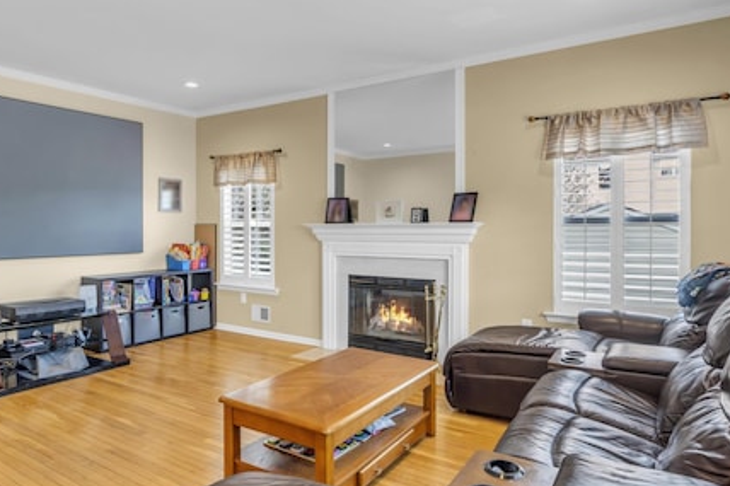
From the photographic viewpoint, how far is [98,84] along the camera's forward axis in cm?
490

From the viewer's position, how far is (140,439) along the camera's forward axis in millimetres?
3007

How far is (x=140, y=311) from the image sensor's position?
526cm

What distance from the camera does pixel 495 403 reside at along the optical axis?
11.1 ft

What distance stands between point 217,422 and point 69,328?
258 cm

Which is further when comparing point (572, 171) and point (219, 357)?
point (219, 357)

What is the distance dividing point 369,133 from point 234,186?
1832mm

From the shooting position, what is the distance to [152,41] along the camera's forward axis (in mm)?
3827

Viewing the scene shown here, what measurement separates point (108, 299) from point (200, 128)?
2.38m

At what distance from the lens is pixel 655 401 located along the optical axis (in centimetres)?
256

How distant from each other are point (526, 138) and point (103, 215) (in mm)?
4184

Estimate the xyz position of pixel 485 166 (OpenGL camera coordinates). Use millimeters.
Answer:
(998, 648, -4393)

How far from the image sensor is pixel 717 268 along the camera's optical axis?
302cm

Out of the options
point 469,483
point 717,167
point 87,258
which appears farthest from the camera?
point 87,258

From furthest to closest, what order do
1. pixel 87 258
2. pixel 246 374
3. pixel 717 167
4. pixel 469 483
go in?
pixel 87 258 > pixel 246 374 > pixel 717 167 > pixel 469 483

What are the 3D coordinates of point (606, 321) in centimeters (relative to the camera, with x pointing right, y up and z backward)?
(162, -53, -362)

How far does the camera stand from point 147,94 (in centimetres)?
533

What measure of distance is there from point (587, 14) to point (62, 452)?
14.0 ft

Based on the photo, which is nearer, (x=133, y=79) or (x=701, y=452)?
(x=701, y=452)

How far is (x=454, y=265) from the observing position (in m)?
4.49

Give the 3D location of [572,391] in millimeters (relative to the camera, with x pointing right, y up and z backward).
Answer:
(964, -695, -2500)

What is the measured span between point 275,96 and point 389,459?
13.4ft
